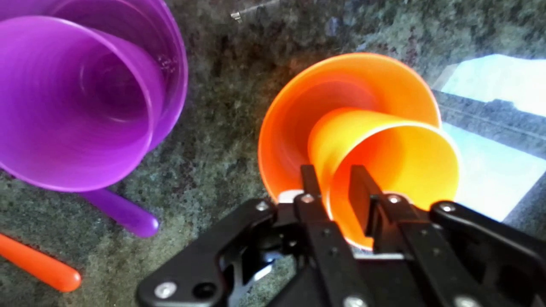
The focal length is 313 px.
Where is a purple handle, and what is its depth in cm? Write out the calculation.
Pixel: (123, 213)
Edge pixels: (113, 219), (125, 199)
Apparent size = sqrt((125 - 113)^2 + (219 - 199)^2) = 23 px
True size: about 1.9 cm
Depth = focal length * true size / apparent size = 313 * 1.9 / 23 = 25.9 cm
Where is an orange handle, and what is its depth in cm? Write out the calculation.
Pixel: (38, 263)
Edge pixels: (32, 275), (43, 253)
Apparent size = sqrt((43 - 32)^2 + (275 - 253)^2) = 25 px
True size: about 2.0 cm
Depth = focal length * true size / apparent size = 313 * 2.0 / 25 = 25.0 cm
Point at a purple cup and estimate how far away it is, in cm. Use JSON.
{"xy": [77, 111], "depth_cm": 19.5}
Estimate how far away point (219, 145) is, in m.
0.239
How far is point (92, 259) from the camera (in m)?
0.259
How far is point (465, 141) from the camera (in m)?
0.263
